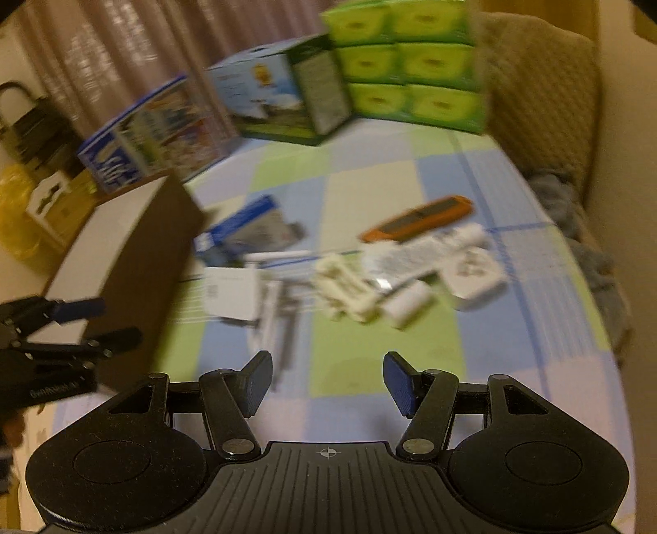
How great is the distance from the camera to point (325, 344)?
0.315m

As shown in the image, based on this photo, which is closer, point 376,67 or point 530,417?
point 530,417

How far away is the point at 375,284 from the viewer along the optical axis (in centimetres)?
30.4

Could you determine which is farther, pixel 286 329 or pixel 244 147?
pixel 244 147

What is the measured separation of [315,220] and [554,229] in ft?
1.071

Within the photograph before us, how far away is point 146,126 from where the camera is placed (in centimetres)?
49.2

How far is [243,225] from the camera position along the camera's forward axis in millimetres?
362

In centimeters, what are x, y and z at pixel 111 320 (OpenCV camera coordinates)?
(-26.0, 4.4, 30.2)

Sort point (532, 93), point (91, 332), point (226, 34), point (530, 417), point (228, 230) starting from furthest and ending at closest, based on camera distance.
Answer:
point (226, 34)
point (532, 93)
point (228, 230)
point (91, 332)
point (530, 417)

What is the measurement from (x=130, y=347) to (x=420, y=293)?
0.259 metres

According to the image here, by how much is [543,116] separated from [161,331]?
89.8 centimetres

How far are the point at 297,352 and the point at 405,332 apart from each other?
0.113 metres

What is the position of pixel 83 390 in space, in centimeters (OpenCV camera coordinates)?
(-14.9, 6.5, 13.6)

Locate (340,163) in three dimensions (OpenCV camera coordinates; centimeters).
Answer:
(2.1, -20.2, 49.5)

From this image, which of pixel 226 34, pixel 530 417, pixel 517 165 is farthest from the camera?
pixel 226 34

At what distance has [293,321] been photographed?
343mm

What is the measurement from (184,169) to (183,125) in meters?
0.104

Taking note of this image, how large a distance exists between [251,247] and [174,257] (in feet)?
0.471

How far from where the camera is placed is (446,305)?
0.300 metres

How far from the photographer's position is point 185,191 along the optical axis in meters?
0.458

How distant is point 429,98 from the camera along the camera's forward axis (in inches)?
17.49

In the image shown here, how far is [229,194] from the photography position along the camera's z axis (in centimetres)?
53.9

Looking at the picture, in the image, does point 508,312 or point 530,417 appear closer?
point 530,417
